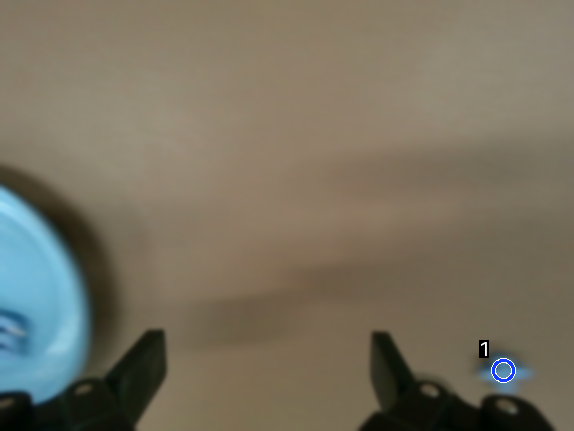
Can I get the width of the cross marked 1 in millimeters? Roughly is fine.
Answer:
About 26 millimetres, judging by the image.
